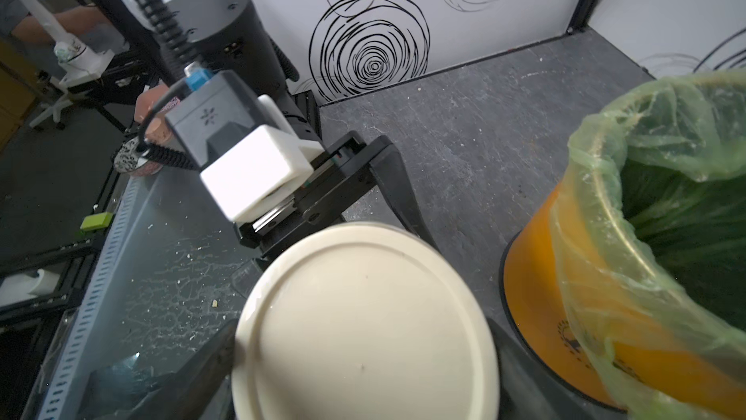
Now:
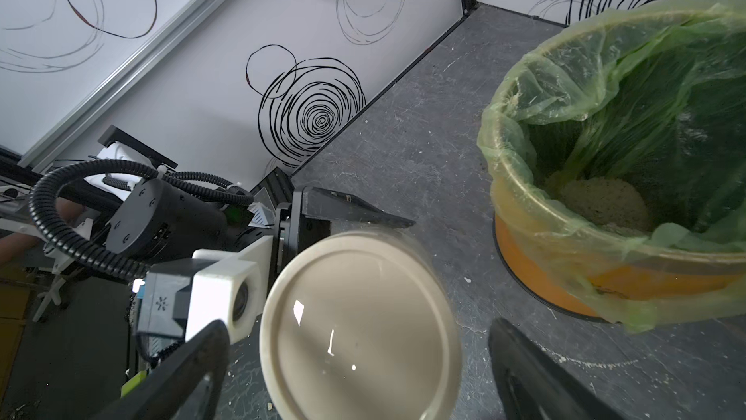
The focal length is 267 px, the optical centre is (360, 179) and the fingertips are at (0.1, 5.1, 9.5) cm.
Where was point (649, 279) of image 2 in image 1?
[707, 383]
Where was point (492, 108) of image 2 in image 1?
[606, 115]
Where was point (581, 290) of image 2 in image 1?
[599, 354]
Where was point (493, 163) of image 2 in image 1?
[584, 172]
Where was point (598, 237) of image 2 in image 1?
[689, 309]
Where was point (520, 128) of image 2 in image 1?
[626, 152]
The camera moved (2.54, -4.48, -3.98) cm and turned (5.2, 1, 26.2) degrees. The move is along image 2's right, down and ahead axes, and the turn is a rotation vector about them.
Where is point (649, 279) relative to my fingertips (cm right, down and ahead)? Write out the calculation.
Same point in image 1: (707, 383)
Lens distortion: small
Corrected for the turn = (707, 383) rotated by (-5.2, -1, -26.2) degrees = (770, 234)
Parallax in x = 770 - 649 = 121 px
Pixels from centre = 770 - 360 = 410 px
Depth = (focal length * move right - pixels from centre * move ahead) / parallax = (267 * 2.54 - 410 * (-3.98)) / 121 = (678.18 - (-1631.8)) / 121 = 2309.98 / 121 = 19.1 cm
Right of the camera ≈ 20.8 cm
Down from the camera ≈ 6.7 cm
Offset = (right, down, depth) - fingertips = (20.8, 6.7, 19.1) - (0.1, 5.1, 9.5) = (20.7, 1.6, 9.6) cm
Between the fingers? no
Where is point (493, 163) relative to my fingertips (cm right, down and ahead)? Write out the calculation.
Same point in image 1: (584, 172)
Lens distortion: small
Corrected for the turn = (584, 172) rotated by (-5.2, -1, -26.2) degrees = (553, 101)
Parallax in y = 101 - 163 = -62 px
Pixels from centre = 101 - 179 = -78 px
Depth = (focal length * move down - pixels from centre * move ahead) / parallax = (267 * (-4.48) - (-78) * (-3.98)) / (-62) = (-1196.16 - 310.44) / (-62) = -1506.6 / (-62) = 24.3 cm
Right of the camera ≈ 12.2 cm
Down from the camera ≈ -1.3 cm
Offset = (right, down, depth) - fingertips = (12.2, -1.3, 24.3) - (0.1, 5.1, 9.5) = (12.1, -6.4, 14.8) cm
Between the fingers? no
